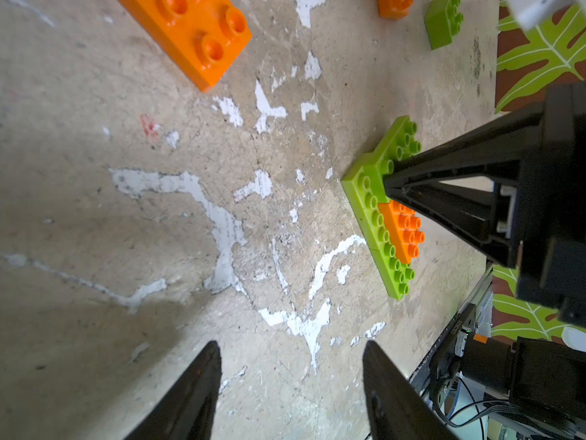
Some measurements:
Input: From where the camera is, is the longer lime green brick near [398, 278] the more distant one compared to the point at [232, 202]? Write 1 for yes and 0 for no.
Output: 1
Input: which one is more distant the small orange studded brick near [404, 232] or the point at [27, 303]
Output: The small orange studded brick near [404, 232].
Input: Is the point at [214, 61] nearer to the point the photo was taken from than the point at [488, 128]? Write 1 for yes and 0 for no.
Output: 1
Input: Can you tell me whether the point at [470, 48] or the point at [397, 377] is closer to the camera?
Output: The point at [397, 377].
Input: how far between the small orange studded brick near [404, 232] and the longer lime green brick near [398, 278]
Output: 3.8 cm.
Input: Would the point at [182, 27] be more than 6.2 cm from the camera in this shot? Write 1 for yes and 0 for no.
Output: 1
